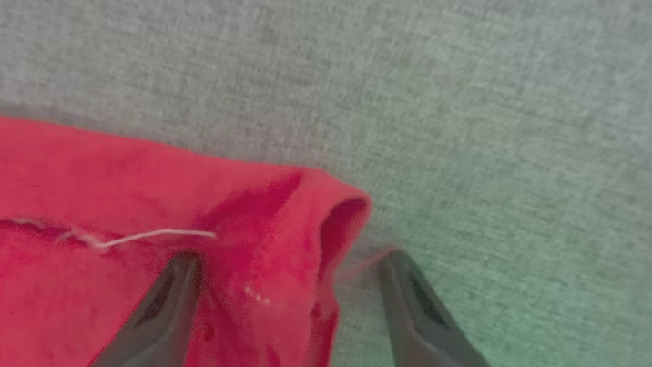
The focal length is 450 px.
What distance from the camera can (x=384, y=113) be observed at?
0.309ft

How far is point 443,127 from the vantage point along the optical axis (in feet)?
0.312

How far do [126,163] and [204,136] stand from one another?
0.65 inches

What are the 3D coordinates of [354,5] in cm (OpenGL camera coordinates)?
(0.6, 3.6, -9.3)

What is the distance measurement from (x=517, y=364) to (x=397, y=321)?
0.032 m

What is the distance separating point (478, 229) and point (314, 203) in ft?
0.117

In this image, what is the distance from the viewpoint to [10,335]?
8.7cm

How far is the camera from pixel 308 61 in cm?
9.2

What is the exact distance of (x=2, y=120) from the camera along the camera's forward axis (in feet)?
0.283

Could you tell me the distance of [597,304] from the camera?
0.327ft

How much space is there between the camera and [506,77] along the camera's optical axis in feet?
0.315

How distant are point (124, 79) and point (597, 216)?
0.103 metres

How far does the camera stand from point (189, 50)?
0.090 meters

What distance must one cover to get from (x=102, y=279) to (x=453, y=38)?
0.088 m

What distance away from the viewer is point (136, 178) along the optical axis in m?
0.085

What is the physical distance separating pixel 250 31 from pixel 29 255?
2.57 inches

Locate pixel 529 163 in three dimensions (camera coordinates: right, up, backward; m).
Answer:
(0.042, 0.004, -0.097)

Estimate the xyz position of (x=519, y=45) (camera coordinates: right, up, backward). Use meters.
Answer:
(0.040, 0.028, -0.096)
